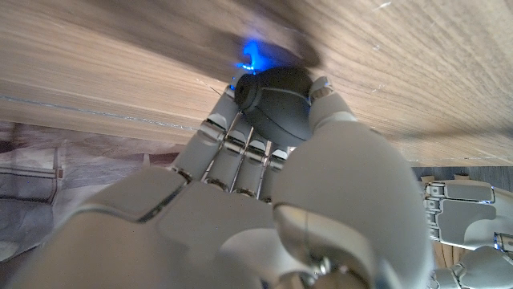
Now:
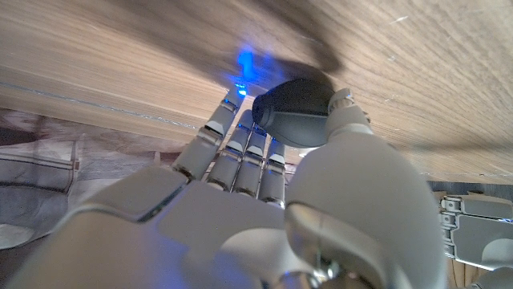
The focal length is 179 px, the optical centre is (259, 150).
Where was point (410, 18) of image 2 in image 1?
[394, 4]
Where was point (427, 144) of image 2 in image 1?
[415, 132]
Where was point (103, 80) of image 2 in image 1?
[78, 82]
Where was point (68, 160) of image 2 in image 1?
[50, 169]
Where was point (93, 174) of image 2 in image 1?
[78, 182]
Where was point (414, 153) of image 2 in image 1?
[403, 142]
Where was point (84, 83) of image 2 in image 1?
[57, 86]
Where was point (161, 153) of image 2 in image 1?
[150, 155]
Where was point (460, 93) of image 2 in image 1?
[445, 80]
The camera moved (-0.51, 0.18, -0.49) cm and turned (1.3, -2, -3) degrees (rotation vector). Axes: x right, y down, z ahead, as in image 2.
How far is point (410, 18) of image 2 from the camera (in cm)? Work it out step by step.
Same point in image 1: (394, 4)
Lens distortion: small, but non-square pixels can throw off triangulation
Depth ~ 8.9 cm
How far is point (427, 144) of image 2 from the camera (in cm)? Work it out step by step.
Same point in image 1: (415, 132)
Lens distortion: small
Corrected for the turn = (415, 132) rotated by (-1.3, 2, 3) degrees = (427, 144)
Parallax in x = 427 - 427 = 0 px, too small to triangulate
Depth ~ 27.4 cm
